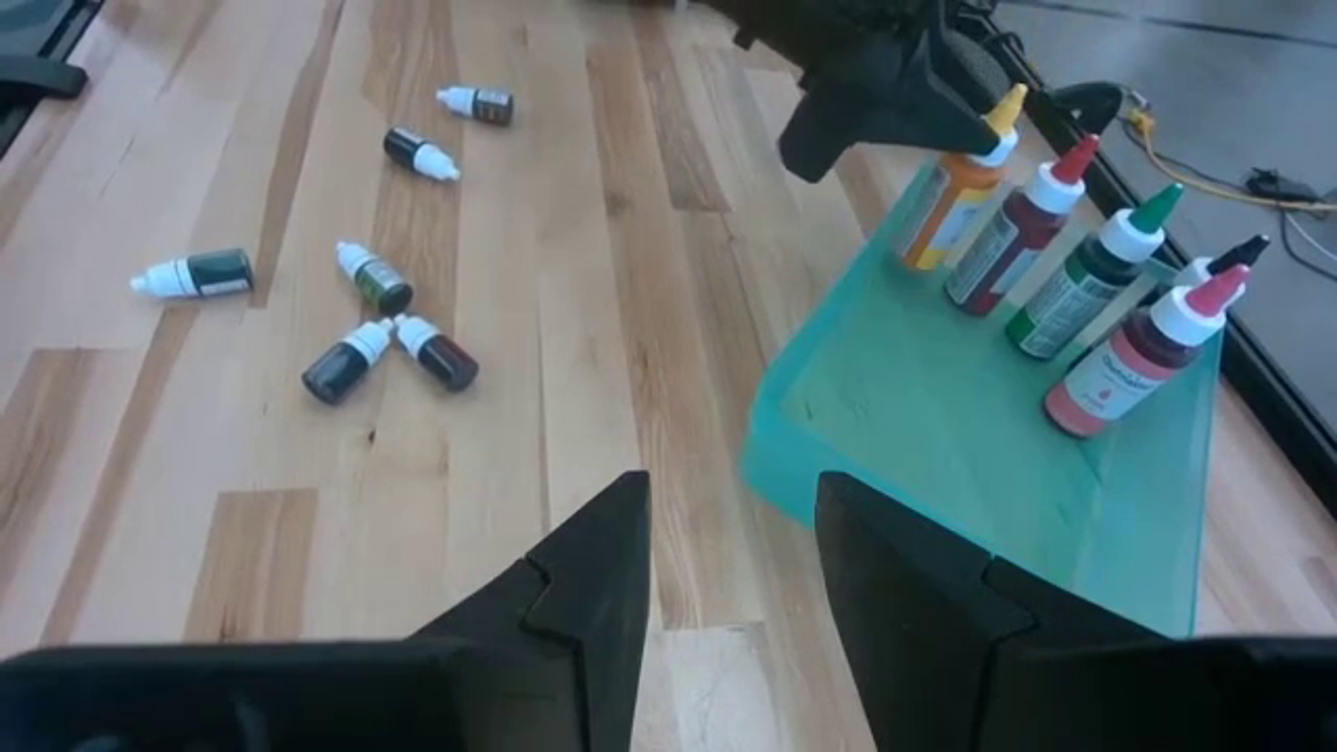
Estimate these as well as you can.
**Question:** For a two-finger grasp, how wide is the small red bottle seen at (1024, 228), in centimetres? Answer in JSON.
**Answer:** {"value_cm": 3.1}

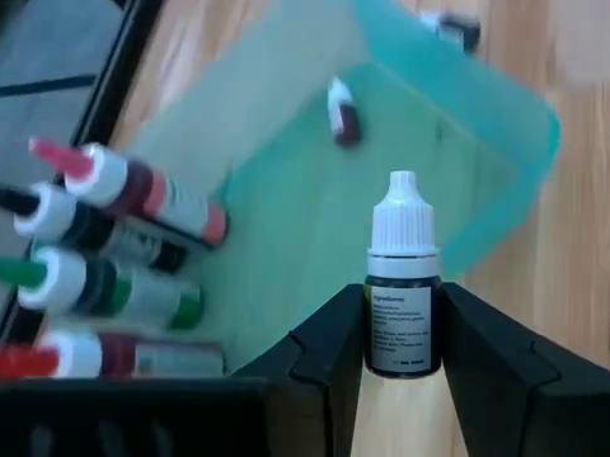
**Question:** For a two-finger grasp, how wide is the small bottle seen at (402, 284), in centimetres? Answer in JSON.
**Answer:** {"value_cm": 1.6}

